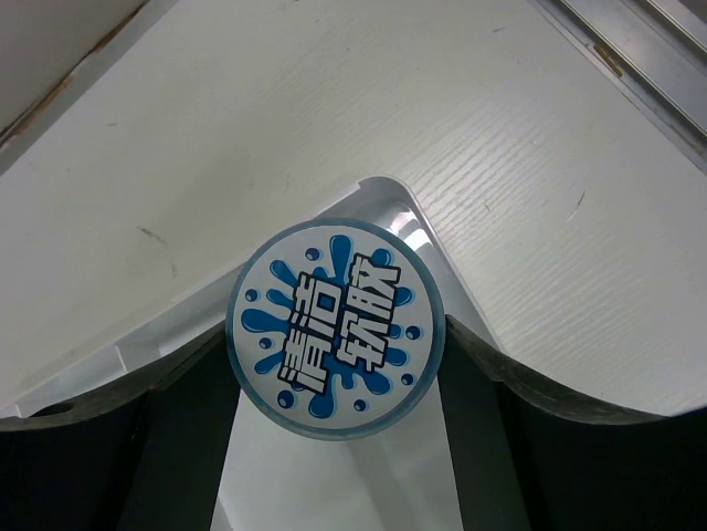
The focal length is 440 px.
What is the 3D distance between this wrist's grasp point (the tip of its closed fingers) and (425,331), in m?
0.04

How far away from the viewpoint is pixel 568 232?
226 millimetres

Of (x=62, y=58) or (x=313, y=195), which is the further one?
(x=62, y=58)

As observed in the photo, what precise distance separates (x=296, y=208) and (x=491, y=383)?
197mm

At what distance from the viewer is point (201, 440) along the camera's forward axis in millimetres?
103

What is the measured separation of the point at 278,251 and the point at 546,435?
88 mm

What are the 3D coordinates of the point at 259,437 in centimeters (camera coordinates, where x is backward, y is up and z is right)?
(-25.3, -9.8, -5.6)

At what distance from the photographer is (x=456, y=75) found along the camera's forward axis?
249 mm

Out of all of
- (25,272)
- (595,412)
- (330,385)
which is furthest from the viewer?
(25,272)

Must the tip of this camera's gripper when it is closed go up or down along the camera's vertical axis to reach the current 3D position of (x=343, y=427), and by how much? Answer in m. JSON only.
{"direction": "down", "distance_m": 0.025}

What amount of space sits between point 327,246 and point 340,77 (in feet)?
0.58

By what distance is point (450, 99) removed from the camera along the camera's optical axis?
248mm

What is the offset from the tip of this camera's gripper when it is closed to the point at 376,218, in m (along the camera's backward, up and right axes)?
(-0.097, 0.047, 0.017)

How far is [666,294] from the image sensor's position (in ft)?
0.70

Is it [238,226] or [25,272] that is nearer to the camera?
[238,226]

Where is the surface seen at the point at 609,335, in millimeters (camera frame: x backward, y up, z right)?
(-217, -34, 127)

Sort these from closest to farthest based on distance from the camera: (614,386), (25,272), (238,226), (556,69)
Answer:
(614,386)
(556,69)
(238,226)
(25,272)

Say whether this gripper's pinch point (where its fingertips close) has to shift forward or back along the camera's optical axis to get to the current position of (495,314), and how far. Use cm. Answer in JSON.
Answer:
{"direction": "forward", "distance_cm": 8.2}

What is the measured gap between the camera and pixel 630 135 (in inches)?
8.84

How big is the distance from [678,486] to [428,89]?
0.25m

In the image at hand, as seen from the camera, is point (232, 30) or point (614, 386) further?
point (232, 30)

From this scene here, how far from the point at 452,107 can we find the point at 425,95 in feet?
0.06

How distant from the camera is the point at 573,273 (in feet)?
0.73

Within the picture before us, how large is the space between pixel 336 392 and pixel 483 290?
13.4 cm

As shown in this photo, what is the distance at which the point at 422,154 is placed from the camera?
0.816 ft

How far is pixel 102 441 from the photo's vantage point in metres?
0.06

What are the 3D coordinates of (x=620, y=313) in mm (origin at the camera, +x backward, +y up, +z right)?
(-217, -22, 133)
